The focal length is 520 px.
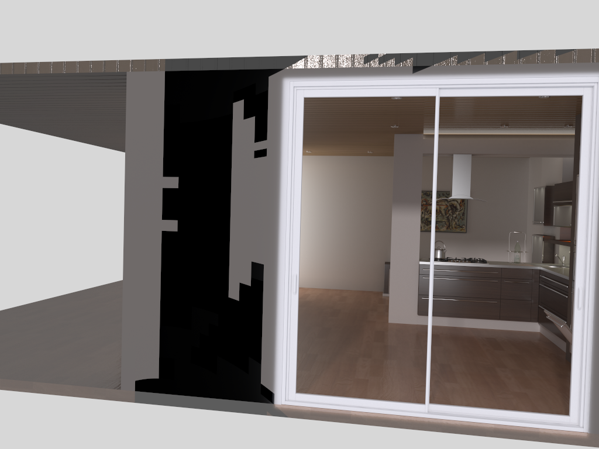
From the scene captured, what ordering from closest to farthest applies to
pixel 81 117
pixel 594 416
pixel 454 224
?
pixel 594 416, pixel 81 117, pixel 454 224

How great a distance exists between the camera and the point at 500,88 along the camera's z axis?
3.91 metres

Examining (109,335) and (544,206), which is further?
(544,206)

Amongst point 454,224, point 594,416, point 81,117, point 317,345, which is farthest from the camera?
point 454,224

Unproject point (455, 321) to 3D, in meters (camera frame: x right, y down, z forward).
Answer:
(2.20, 1.37, 7.29)

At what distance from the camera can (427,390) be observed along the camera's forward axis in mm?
4025

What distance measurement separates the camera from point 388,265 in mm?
9803

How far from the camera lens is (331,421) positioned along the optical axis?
162 inches

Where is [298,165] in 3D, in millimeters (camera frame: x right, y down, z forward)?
(-7, -476, 4157)

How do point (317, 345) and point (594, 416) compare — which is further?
point (317, 345)

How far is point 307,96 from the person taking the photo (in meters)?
4.13

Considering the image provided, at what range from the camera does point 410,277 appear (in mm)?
7381

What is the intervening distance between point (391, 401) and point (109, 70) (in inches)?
141

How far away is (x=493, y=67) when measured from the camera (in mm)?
3860

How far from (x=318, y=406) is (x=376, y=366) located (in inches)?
51.8

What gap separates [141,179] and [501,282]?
506 centimetres

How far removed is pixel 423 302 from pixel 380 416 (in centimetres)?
343

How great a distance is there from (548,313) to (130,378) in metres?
3.91

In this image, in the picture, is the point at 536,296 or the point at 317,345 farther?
the point at 536,296

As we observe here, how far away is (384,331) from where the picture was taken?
272 inches

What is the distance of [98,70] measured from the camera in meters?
4.41

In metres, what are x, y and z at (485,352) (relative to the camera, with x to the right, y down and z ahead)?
(2.13, 1.47, 5.96)

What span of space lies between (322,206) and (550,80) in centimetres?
691
